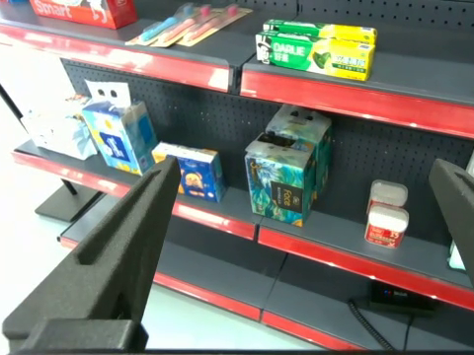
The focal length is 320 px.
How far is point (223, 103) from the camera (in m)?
0.882
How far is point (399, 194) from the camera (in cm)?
72.9
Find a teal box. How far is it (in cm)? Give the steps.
Position in the image: (119, 124)
Edges: (97, 146), (150, 123)
Size in pixels = sqrt((150 - 97)**2 + (146 - 123)**2) = 58 px
True size ~ 15.1 cm
Depth = focal length * true size / size in pixels = 320 * 15.1 / 58 = 83.3 cm
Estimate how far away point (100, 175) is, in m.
0.865
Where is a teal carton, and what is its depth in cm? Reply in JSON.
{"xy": [297, 123], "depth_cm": 73.8}
